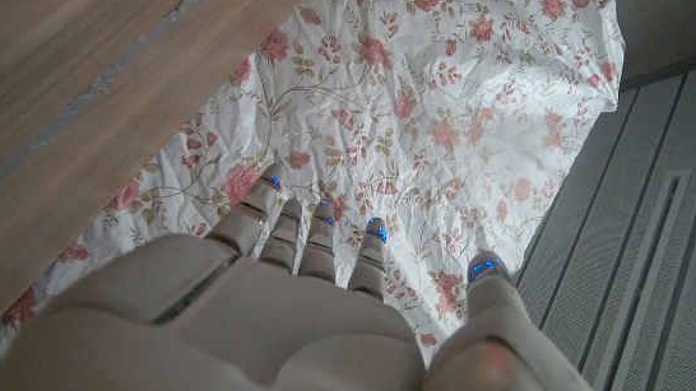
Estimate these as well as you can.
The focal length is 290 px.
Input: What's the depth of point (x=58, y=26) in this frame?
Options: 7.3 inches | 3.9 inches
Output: 7.3 inches
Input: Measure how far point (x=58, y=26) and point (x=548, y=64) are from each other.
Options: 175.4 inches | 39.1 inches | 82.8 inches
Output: 39.1 inches
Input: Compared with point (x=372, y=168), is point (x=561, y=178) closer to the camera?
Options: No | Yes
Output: No
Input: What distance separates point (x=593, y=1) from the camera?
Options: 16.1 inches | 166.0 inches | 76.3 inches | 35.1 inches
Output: 35.1 inches
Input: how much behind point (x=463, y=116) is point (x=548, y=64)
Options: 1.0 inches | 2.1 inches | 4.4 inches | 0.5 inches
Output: 4.4 inches
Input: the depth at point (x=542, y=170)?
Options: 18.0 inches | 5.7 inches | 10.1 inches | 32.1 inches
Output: 32.1 inches
